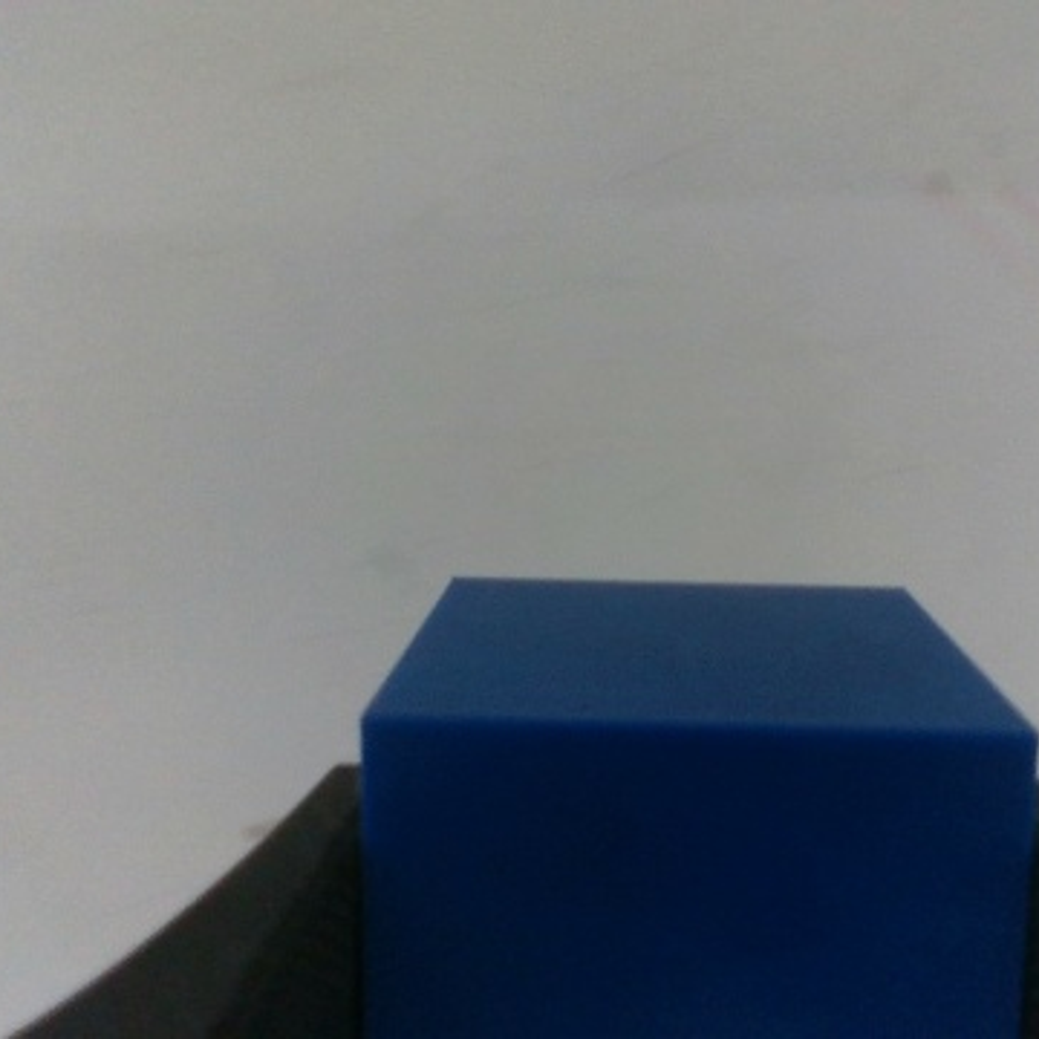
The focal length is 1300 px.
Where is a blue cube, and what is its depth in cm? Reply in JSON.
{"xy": [702, 789], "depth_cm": 10.8}
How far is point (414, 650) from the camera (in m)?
0.208
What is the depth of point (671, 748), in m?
0.107
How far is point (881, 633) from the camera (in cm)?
14.7
